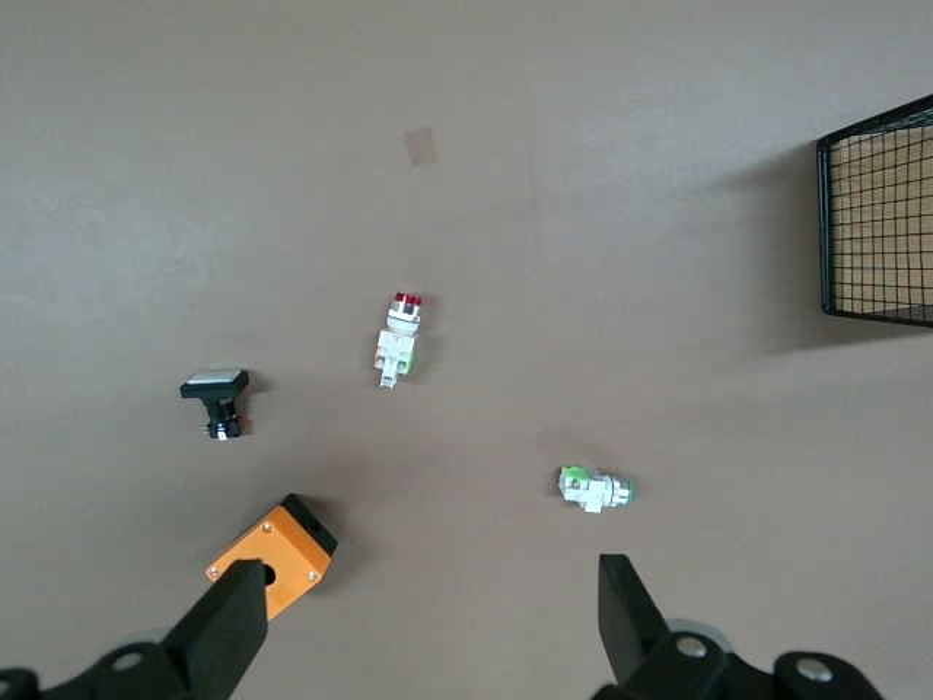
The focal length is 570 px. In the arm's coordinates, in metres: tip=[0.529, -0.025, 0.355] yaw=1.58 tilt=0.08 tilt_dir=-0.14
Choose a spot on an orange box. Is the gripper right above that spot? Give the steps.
Orange box: at (295, 556)
Where the gripper would land: (464, 359)
Gap right in the picture ~ -0.148 m
Gap up in the picture ~ -0.159 m
Picture right, in the arm's axes = (cos(yaw), sin(yaw)) = (cos(1.58), sin(1.58)) = (-0.009, 1.000)
Picture up, in the arm's axes = (-sin(yaw), cos(yaw)) = (-1.000, -0.009)
Move = gap right * picture right + gap up * picture up = -0.148 * (-0.009, 1.000) + (-0.159) * (-1.000, -0.009) = (0.160, -0.147) m
Target = tip + move = (0.529, -0.025) + (0.160, -0.147) = (0.689, -0.172) m
Distance to move = sqrt(0.160**2 + (-0.147)**2) = 0.217 m
Lined up (within 0.02 m)? 0.217 >= 0.02, so no
